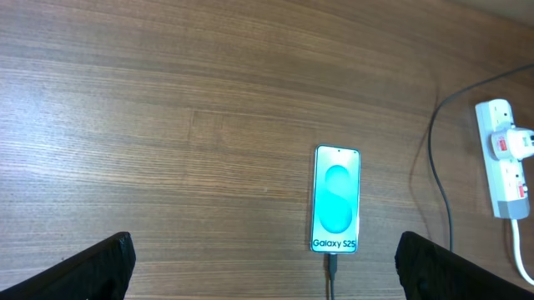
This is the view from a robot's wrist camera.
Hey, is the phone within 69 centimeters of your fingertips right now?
yes
